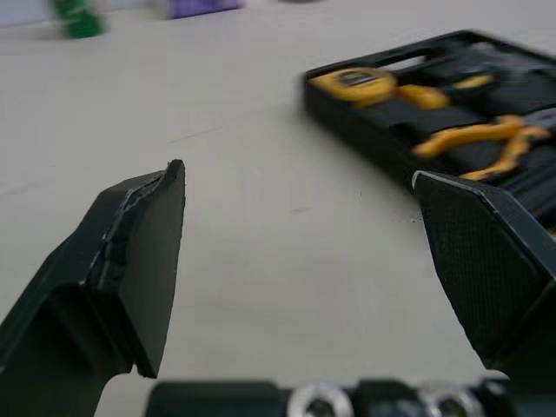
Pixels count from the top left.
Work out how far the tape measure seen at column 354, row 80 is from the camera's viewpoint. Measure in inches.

10.5 in

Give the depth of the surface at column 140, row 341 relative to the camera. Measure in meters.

0.061 m

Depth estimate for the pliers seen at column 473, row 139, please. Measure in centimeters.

22.0 cm

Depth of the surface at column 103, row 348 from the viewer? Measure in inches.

2.4 in

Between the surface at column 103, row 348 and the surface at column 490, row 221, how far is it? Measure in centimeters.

7.6 cm

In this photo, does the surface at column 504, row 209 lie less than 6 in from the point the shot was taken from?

yes

